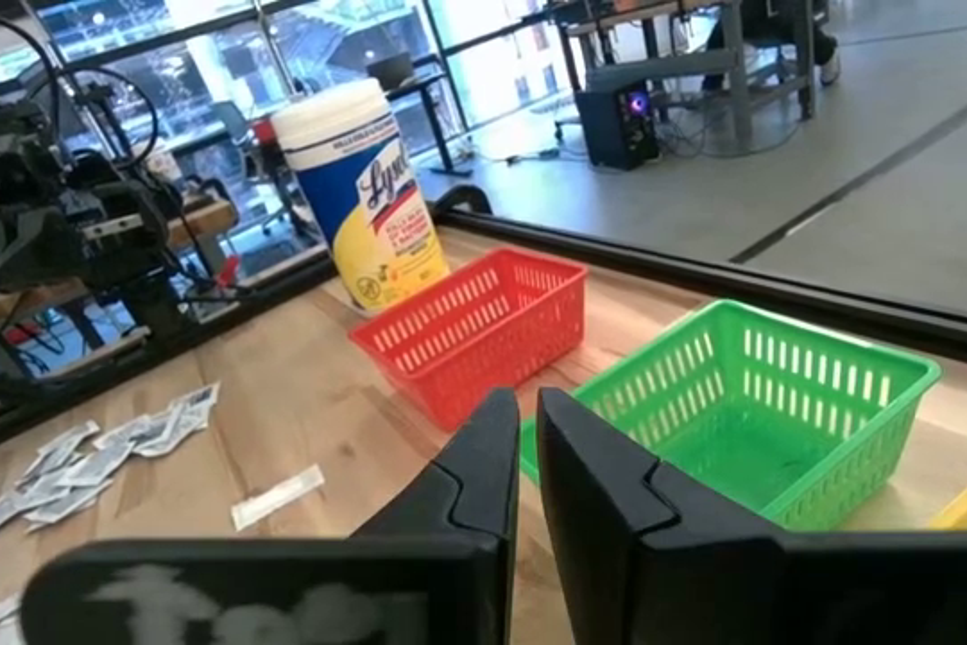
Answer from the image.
- What advance is still needed to bring the fingertips level with the green bin located at (758,396) (centimetres)? Format: JSON
- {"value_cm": 18.1}
- The green bin located at (758,396) — left of the gripper or not? Format: JSON
- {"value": false}
